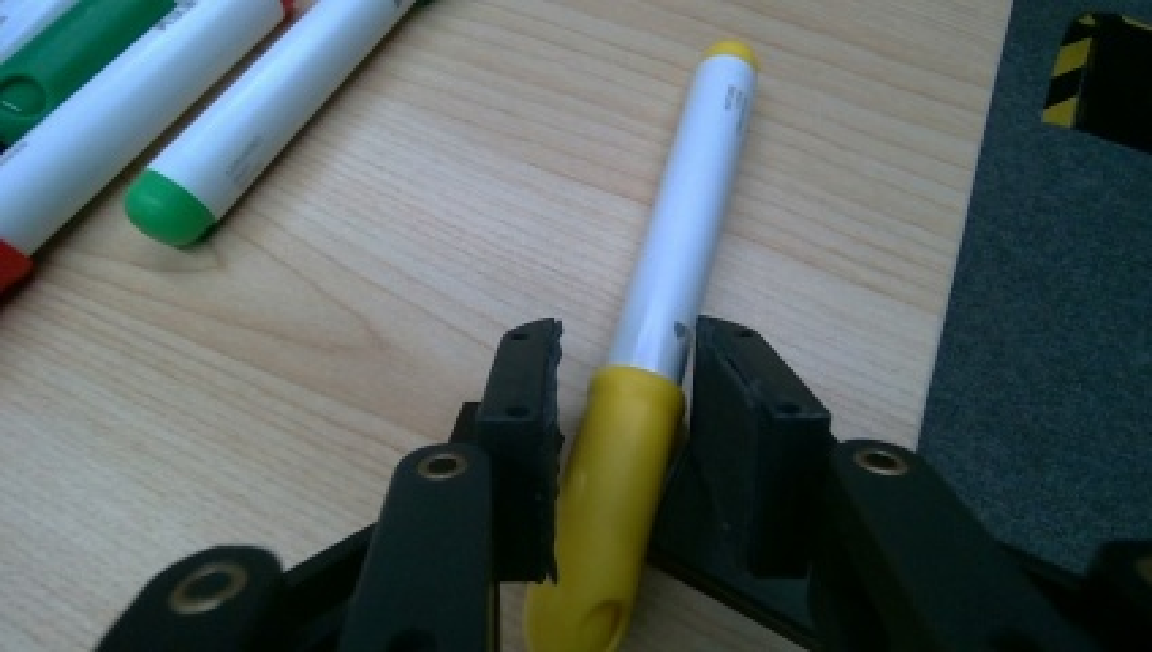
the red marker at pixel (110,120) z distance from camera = 124 millimetres
